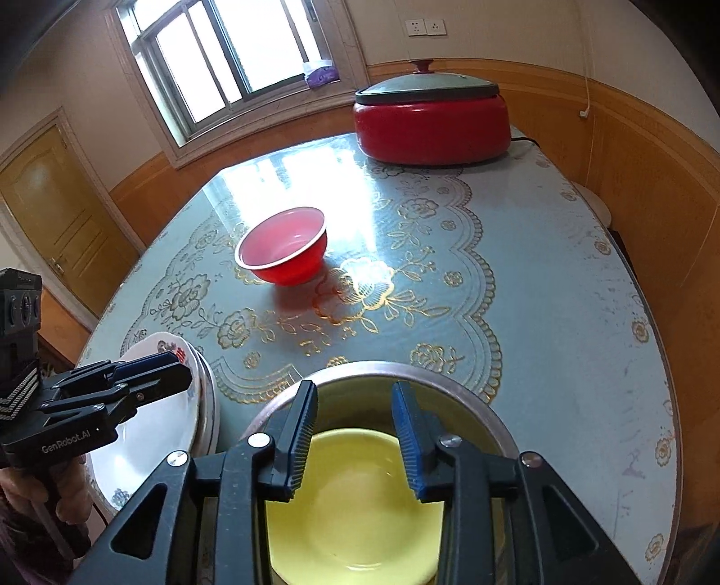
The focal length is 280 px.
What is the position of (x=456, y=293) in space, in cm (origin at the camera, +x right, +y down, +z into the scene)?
(10.0, -2.0, 25.8)

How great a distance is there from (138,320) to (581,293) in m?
0.646

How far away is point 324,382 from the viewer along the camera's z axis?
171 millimetres

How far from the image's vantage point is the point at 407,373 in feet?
0.525

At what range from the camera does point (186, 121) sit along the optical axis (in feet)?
4.199

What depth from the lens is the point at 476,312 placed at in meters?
0.239

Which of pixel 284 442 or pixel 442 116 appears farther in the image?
pixel 442 116

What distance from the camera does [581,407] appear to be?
0.513 feet

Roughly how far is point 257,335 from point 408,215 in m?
0.247

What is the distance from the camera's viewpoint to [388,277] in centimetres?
29.2

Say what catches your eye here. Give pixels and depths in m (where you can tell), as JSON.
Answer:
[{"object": "single red bowl", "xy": [284, 252]}, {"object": "table", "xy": [563, 315], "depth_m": 0.209}]

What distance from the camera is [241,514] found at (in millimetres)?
47

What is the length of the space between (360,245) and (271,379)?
0.631ft

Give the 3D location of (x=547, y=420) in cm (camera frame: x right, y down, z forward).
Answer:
(14.8, 8.1, 16.2)

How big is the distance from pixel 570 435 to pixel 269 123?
161.3cm

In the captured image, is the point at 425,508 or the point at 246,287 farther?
the point at 246,287

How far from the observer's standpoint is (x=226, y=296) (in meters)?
0.348

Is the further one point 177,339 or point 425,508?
point 177,339
